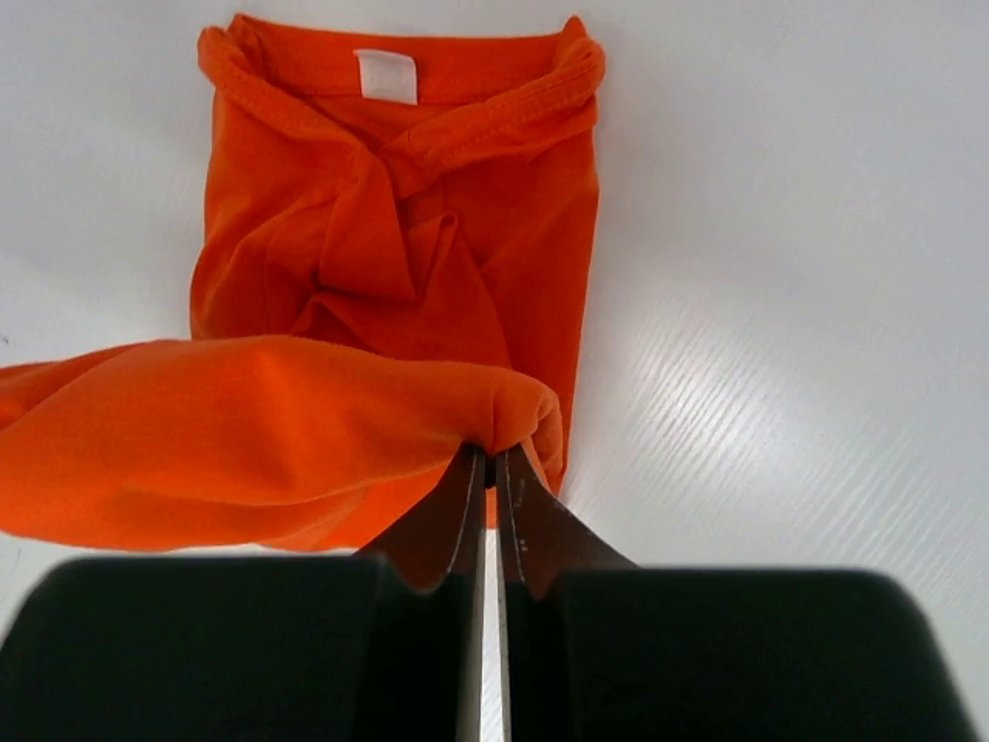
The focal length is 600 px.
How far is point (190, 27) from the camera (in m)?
0.309
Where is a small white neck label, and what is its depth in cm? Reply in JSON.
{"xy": [387, 74], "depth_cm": 30.0}
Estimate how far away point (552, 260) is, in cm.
30.2
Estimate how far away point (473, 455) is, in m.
0.129
